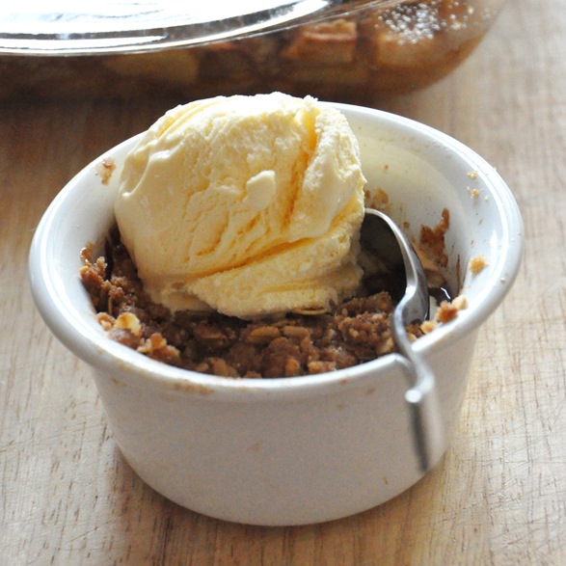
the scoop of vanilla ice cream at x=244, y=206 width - 0.049 metres.
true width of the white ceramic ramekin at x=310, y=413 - 0.083 metres.
